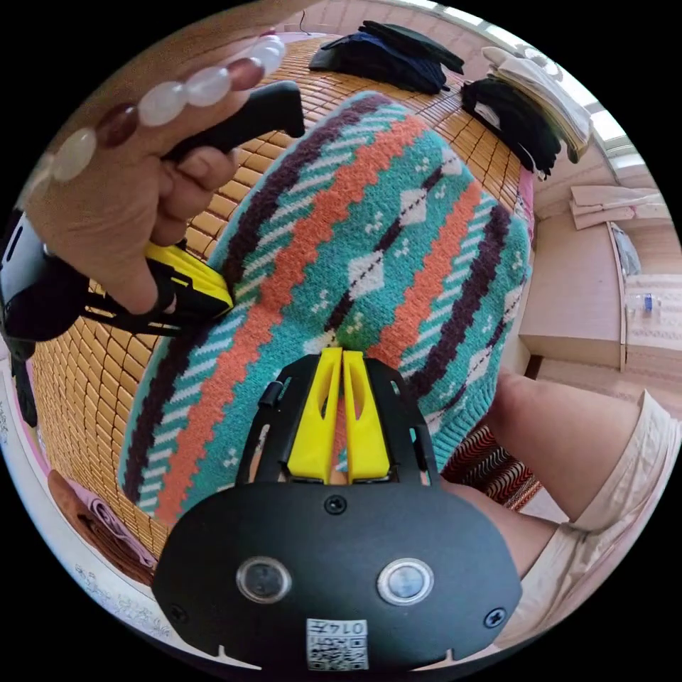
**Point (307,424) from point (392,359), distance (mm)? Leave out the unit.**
94

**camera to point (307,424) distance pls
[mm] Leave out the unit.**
76

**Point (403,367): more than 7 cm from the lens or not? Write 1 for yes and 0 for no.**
1

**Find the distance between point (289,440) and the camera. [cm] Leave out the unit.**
6.8

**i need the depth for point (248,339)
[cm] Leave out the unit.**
14.2

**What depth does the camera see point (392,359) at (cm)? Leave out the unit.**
15.1

